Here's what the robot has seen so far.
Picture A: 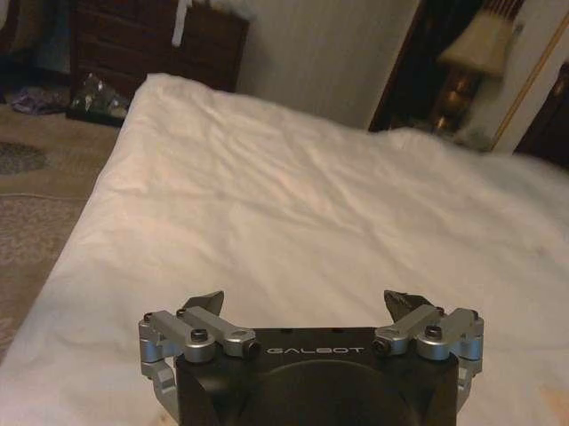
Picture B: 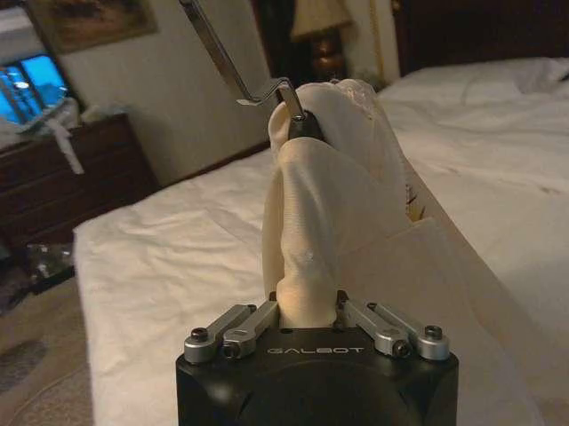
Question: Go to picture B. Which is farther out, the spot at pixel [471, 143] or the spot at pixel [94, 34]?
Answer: The spot at pixel [94, 34].

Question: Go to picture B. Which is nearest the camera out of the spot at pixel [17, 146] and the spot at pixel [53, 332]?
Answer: The spot at pixel [53, 332].

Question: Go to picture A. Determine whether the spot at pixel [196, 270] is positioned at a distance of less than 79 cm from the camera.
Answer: Yes.

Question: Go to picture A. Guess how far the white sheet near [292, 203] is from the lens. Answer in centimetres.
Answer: 70.9 cm.

